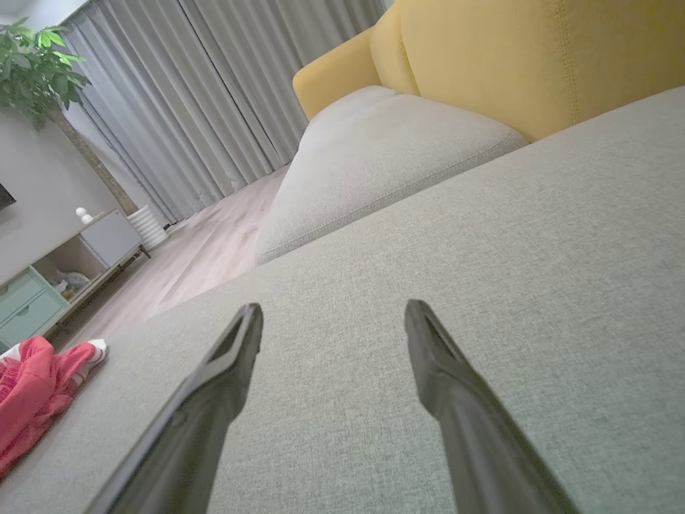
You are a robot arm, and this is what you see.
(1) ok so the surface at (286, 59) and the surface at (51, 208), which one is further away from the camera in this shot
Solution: the surface at (286, 59)
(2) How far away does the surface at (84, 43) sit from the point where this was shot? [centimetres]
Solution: approximately 324.6 centimeters
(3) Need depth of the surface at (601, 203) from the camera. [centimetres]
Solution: approximately 26.8 centimeters
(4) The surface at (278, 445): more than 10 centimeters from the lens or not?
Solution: yes
